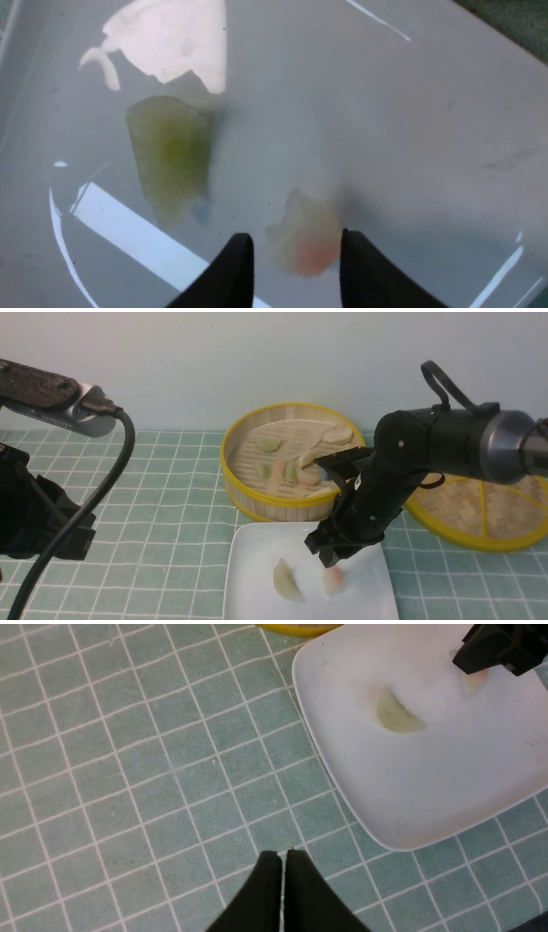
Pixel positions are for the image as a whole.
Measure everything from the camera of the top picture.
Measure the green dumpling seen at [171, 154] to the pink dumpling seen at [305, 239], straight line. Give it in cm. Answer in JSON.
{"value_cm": 7.3}

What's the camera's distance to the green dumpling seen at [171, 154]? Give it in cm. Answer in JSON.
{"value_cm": 17.8}

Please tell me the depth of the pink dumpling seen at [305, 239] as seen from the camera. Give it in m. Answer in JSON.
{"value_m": 0.176}

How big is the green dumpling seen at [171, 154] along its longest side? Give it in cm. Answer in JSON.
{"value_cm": 5.5}

